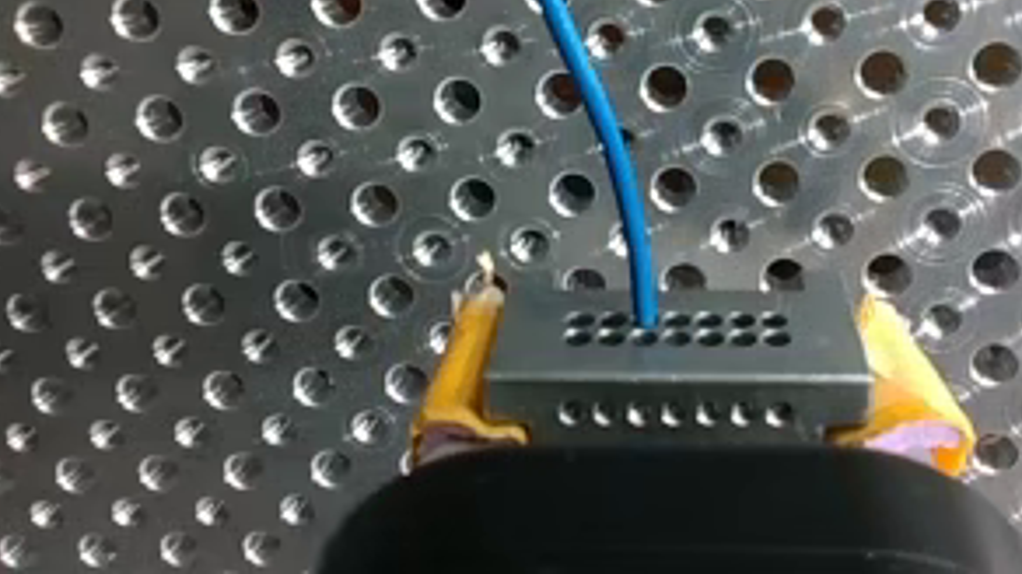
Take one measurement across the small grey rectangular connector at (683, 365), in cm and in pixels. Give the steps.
Physical size ≈ 4.0 cm
Opposite edges: (488, 365), (866, 365)
Size in the image = 866 − 488 = 378 px
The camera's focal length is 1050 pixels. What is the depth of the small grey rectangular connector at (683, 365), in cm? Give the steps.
Distance from the camera = focal length × physical size ÷ size in the image = 1050 × 4.0 ÷ 378 = 11.1 cm
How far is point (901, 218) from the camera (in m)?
0.202
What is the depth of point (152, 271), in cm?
22.1
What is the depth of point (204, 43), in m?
0.203
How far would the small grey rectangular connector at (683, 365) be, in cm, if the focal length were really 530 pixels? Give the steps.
Distance from the camera = focal length × physical size ÷ size in the image = 530 × 4.0 ÷ 378 = 5.6 cm
